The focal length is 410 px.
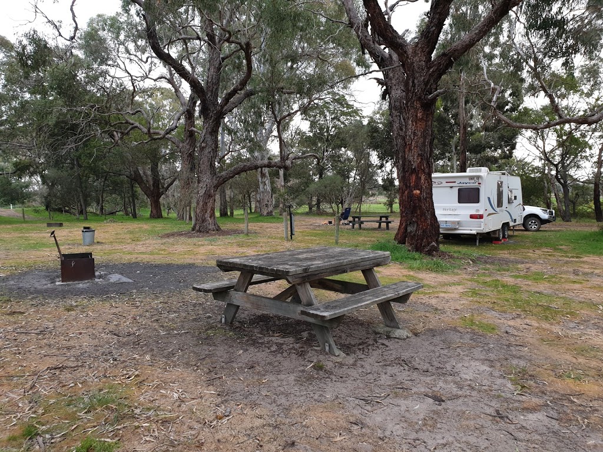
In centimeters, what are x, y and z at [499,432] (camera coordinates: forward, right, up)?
(237, 116, -121)

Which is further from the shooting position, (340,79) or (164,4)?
(340,79)

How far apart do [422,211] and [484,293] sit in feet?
12.8

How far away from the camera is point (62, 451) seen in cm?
217

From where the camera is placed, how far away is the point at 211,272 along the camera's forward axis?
7.65m

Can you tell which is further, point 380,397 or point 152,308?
point 152,308

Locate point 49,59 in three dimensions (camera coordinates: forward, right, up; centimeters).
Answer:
(1485, -924, 609)

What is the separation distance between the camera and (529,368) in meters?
3.32

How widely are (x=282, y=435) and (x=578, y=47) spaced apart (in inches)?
569

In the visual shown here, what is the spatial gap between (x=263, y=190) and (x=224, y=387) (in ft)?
96.2

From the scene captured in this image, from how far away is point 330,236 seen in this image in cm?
1516

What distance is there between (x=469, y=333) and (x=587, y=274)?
5068mm

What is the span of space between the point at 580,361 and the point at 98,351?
4214 mm

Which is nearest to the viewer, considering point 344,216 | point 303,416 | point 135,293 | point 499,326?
point 303,416

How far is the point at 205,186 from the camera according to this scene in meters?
16.8

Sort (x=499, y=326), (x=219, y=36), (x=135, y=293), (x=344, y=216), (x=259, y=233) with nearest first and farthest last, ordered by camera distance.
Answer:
(x=499, y=326) → (x=135, y=293) → (x=219, y=36) → (x=259, y=233) → (x=344, y=216)

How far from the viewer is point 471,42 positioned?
8812mm

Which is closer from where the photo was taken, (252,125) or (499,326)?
(499,326)

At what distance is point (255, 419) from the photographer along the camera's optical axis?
2.51m

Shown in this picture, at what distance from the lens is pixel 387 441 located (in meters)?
2.28

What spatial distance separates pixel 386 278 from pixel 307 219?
71.8 feet

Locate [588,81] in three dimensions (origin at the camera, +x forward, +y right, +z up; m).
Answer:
(20.70, 14.65, 7.38)

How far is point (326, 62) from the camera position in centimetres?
1700
